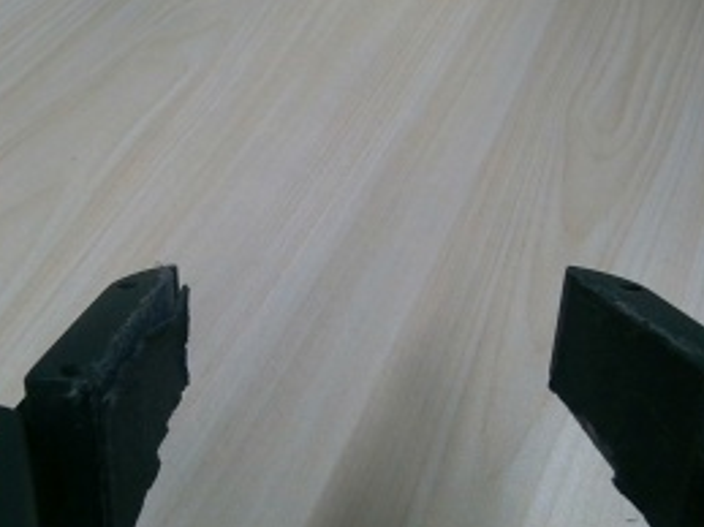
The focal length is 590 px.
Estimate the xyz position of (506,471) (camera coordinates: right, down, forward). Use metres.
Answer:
(0.040, 0.055, 0.156)

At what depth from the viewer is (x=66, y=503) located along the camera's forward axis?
0.223ft

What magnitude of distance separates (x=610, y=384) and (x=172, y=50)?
22.0 cm

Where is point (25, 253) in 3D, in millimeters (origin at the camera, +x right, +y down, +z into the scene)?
(-108, -3, 188)

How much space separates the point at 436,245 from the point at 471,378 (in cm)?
4.6

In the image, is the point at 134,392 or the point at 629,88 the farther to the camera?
the point at 629,88

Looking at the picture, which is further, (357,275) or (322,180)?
(322,180)

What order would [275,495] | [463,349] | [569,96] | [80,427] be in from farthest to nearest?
1. [569,96]
2. [463,349]
3. [275,495]
4. [80,427]

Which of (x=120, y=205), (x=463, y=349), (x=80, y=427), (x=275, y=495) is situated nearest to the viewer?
(x=80, y=427)

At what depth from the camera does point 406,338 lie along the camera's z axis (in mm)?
176

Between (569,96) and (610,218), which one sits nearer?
(610,218)

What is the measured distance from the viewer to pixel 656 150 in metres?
0.218

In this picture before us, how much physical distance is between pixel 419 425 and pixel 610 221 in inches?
3.82

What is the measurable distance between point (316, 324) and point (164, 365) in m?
0.092

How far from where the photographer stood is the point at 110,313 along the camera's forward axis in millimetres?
81

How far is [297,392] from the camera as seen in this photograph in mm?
166

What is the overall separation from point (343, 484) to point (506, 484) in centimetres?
4.2

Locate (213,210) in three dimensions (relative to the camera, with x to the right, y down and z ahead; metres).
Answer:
(-0.048, -0.018, 0.200)

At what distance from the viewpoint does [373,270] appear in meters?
0.188

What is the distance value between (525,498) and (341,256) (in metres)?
0.088

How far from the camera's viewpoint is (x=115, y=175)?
20.7 centimetres

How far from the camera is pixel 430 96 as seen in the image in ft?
0.758

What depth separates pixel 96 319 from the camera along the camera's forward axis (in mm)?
79
